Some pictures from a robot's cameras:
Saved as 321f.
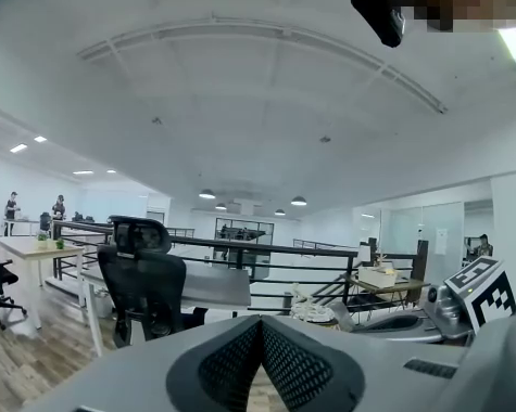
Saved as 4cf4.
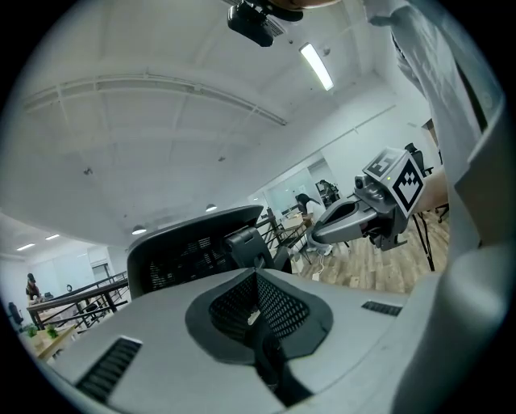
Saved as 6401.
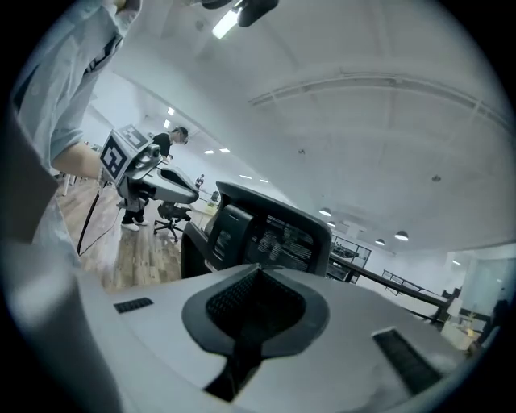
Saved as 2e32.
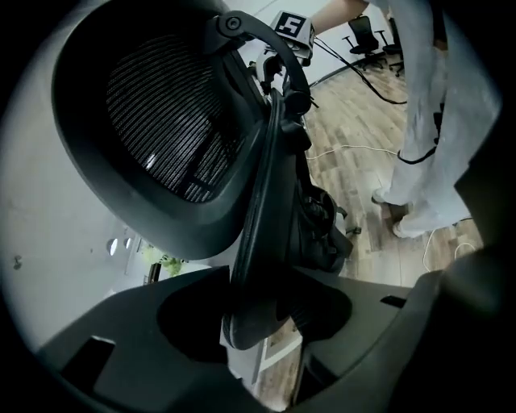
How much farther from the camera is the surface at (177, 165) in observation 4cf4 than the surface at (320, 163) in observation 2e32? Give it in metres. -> 1.68 m
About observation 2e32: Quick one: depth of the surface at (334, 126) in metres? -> 1.25 m
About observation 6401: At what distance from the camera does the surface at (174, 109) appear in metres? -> 1.61 m
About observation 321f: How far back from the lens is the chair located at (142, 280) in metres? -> 0.63 m
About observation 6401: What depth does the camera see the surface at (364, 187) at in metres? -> 3.05 m
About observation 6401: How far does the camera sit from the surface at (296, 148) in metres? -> 3.27 m
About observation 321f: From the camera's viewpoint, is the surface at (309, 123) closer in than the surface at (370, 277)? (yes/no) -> No
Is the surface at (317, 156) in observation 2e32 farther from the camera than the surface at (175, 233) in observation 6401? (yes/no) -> No
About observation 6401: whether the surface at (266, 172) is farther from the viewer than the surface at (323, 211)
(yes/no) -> No
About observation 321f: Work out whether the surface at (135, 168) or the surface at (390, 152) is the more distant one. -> The surface at (135, 168)
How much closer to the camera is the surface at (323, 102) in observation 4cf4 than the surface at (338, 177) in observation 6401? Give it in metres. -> 1.10 m
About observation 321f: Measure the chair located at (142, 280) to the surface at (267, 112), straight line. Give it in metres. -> 3.15 m
